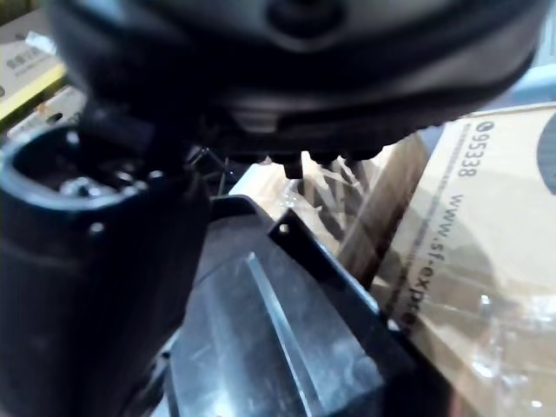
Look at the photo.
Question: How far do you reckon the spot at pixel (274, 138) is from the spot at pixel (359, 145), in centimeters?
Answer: 2 cm.

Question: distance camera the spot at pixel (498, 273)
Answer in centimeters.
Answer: 13 cm.

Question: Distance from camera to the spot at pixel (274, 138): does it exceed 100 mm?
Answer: No.

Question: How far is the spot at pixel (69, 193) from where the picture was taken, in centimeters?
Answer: 5 cm.

